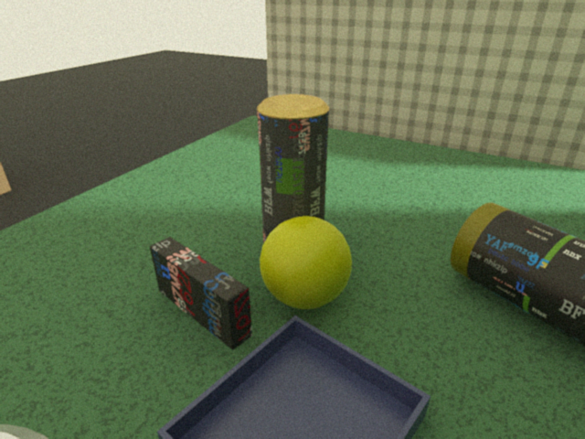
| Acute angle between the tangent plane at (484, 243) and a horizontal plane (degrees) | 58 degrees |
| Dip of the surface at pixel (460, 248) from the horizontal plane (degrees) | 80 degrees |
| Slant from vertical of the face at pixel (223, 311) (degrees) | 0 degrees |
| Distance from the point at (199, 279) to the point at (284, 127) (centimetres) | 11.8 centimetres |
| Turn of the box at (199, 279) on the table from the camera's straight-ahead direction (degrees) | 47 degrees |
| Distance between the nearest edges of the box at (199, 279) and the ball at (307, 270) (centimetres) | 2.2 centimetres |
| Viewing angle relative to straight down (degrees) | 60 degrees |
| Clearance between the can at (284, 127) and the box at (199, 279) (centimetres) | 6.7 centimetres |
